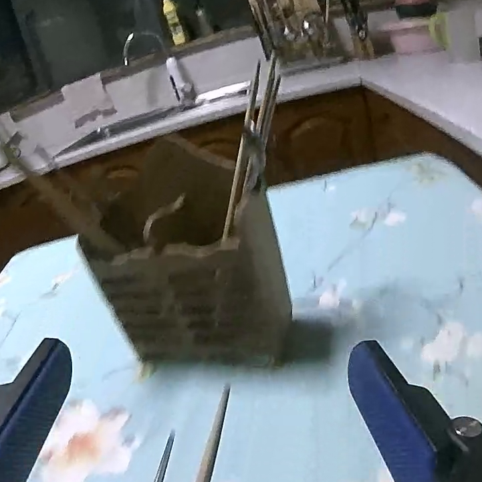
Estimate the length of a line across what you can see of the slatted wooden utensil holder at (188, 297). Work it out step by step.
Real size ≈ 18.9 cm
Edge pixels: (154, 146), (207, 360)
Size in pixels = √((207 − 154)² + (360 − 146)²) = 220 px
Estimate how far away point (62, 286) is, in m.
0.582
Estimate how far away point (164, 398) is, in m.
0.327
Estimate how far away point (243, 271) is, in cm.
28.8
